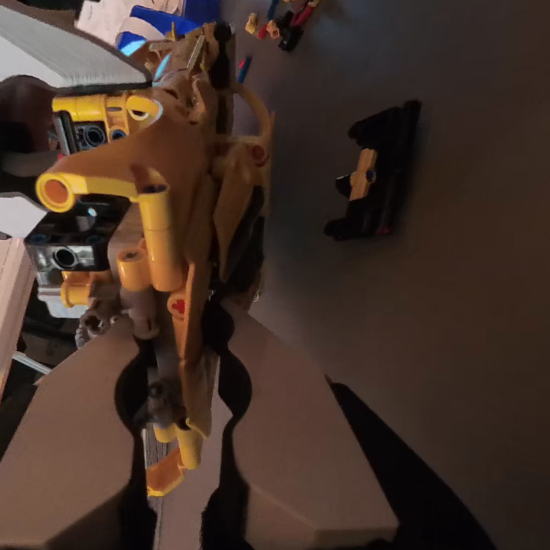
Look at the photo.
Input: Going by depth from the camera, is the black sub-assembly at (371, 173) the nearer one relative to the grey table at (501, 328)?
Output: No
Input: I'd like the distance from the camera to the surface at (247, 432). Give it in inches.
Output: Around 3.1 in.
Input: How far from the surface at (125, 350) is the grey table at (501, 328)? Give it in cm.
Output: They're about 11.5 cm apart.
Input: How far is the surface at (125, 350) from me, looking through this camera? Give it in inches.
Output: About 3.9 in.
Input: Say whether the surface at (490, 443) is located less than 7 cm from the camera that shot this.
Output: No
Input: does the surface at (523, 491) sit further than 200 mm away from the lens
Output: No
